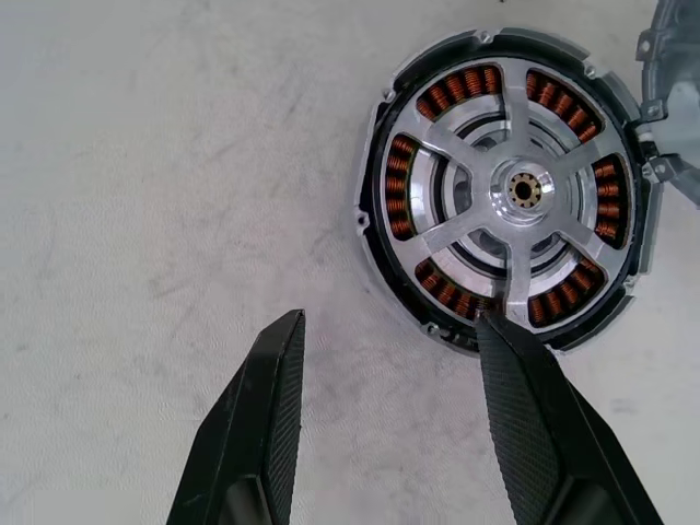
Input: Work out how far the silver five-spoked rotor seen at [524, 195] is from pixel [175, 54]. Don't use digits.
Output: eleven centimetres
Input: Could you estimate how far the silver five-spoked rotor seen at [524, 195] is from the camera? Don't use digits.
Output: twelve centimetres
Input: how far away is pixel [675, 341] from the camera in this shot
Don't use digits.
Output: fifteen centimetres
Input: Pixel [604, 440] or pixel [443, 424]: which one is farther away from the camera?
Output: pixel [443, 424]
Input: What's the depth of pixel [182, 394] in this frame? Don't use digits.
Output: thirteen centimetres
